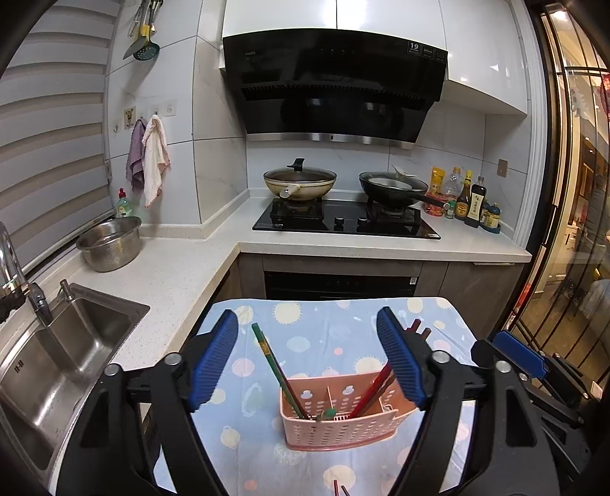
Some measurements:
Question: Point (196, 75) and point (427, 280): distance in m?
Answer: 1.127

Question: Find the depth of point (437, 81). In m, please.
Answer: 0.657

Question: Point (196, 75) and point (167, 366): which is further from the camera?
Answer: point (196, 75)

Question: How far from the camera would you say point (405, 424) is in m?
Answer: 0.294

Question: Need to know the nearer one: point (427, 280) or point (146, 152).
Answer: point (146, 152)

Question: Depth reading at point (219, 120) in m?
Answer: 0.809

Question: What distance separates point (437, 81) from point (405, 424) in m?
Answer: 1.103

